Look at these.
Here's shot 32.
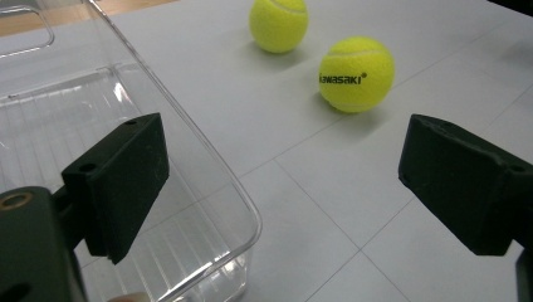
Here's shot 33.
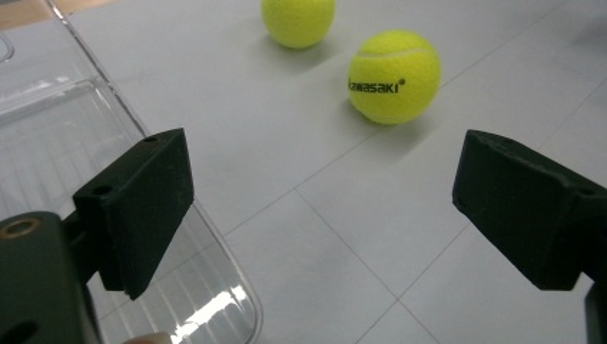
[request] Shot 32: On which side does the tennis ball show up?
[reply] right
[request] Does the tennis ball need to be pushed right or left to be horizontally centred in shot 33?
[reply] left
